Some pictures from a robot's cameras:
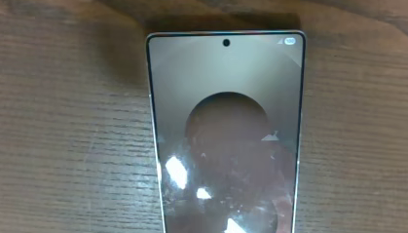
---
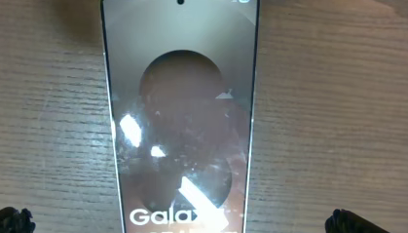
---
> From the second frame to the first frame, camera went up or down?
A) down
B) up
B
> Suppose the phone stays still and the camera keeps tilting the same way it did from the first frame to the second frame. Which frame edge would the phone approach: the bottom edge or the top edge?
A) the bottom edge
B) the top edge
B
